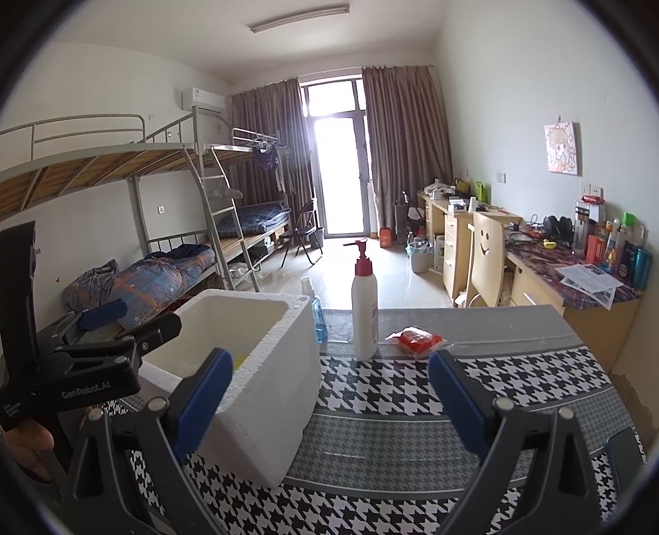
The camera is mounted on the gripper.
* **measured depth of the tabletop at 412,412:** 29cm
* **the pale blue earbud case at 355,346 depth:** Can't see any pale blue earbud case
